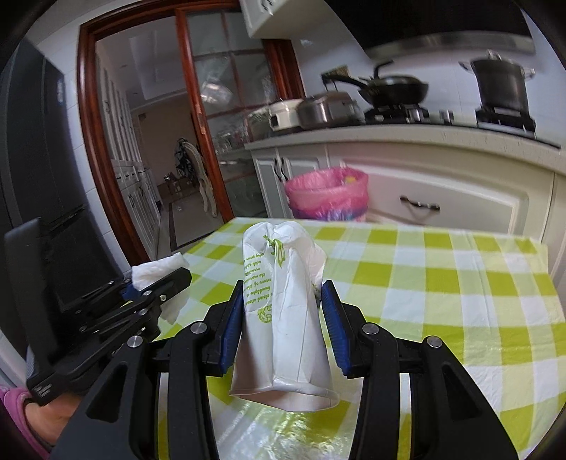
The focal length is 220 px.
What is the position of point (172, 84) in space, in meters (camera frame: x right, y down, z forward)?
(-2.364, -3.166, 3.345)

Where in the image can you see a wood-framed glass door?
[219, 142]

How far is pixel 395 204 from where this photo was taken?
58.9 cm

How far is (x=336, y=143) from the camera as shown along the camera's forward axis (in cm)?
68.7

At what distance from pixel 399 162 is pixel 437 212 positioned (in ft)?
0.559

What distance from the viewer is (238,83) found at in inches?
52.27

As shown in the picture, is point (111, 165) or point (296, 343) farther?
point (111, 165)

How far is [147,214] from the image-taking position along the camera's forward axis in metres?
2.242

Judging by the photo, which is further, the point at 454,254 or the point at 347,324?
the point at 454,254

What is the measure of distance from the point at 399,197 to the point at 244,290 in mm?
596

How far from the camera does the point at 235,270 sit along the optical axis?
41.3 centimetres

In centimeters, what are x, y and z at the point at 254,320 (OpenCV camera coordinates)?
(-1.3, 3.9, 9.4)

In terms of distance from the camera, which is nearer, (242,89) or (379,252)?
(379,252)

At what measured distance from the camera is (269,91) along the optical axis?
1465 millimetres

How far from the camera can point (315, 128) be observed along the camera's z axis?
1.068 meters

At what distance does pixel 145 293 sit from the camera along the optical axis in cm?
13.8

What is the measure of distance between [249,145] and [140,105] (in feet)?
14.056

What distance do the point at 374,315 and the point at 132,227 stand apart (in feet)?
5.116

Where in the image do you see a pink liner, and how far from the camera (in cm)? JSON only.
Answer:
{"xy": [327, 195], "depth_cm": 50.8}
